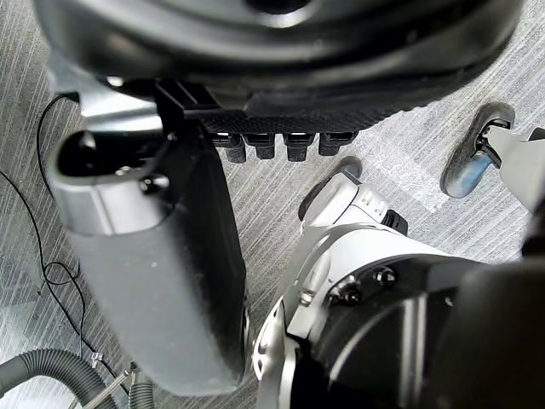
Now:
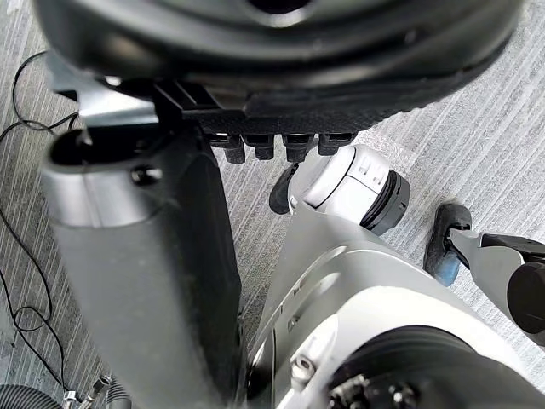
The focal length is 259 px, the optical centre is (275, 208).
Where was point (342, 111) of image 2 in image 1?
on the gripper
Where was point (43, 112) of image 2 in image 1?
hidden
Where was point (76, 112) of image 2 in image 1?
hidden
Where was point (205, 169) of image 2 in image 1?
on the gripper
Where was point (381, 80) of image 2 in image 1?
on the gripper
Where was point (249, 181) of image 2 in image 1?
[281, 188]
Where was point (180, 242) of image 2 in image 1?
on the gripper
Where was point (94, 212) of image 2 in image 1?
moved
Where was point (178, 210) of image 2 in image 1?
on the gripper
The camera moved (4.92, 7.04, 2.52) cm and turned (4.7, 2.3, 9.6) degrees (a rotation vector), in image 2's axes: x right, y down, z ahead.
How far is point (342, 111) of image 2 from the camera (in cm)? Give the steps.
Same point in image 1: it moves with the camera, so can't triangulate
Depth ≈ 5.8 cm
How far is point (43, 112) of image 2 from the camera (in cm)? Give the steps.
Same point in image 1: hidden, so can't triangulate
Depth ≈ 70.1 cm
